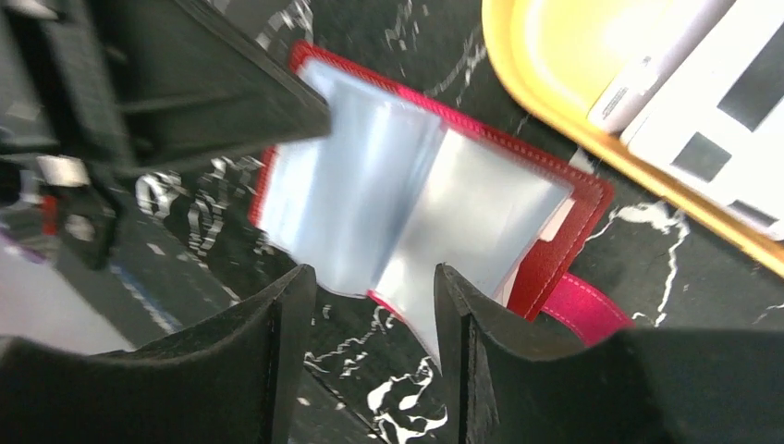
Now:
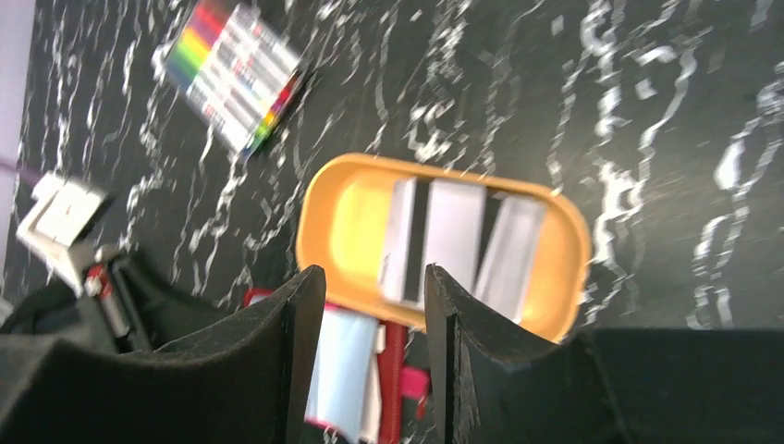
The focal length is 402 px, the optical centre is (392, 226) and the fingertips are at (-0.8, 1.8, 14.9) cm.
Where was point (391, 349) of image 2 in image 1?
[564, 238]
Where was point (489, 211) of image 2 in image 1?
out of view
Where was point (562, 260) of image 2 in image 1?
out of view
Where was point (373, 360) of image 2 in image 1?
[527, 251]
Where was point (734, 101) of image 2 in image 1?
out of view
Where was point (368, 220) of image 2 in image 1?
out of view
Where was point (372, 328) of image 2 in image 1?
[556, 201]
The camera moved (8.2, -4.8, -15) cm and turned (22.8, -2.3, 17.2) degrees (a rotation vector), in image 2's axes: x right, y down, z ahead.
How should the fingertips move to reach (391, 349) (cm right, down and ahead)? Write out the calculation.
In image 1: (564, 238)
Lens distortion: small
Without the rotation = (564, 238) rotated by (-22.8, 2.3, -17.2) degrees = (617, 347)
Disparity in x = 617 - 391 = 226 px
Pixels from centre = 617 - 392 = 225 px
Depth = (focal length × move right - pixels from centre × move ahead) / disparity = (402 × 8.2 - 225 × (-15)) / 226 = (3296.4 - (-3375)) / 226 = 6671.4 / 226 = 29.5 cm
Right of the camera = (x - centre x) × depth / focal length = (391 - 392) × 29.5 / 402 = -0.1 cm
Down from the camera = (y - centre y) × depth / focal length = (349 - 226) × 29.5 / 402 = 9.0 cm
From the fingertips = (right, down, depth) - fingertips = (-0.1, 9.0, 29.5) - (-0.8, 1.8, 14.9) = (0.7, 7.2, 14.6) cm
Between the fingers? no
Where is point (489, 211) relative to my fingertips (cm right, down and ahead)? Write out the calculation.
In image 1: out of view, so can't triangulate
Depth by eye ≈ 25.6 cm
Right of the camera = (x - centre x) × depth / focal length = (489 - 392) × 25.6 / 402 = 6.2 cm
Down from the camera = (y - centre y) × depth / focal length = (211 - 226) × 25.6 / 402 = -1.0 cm
From the fingertips = (right, down, depth) - fingertips = (6.2, -1.0, 25.6) - (-0.8, 1.8, 14.9) = (7.0, -2.8, 10.7) cm
Between the fingers? no
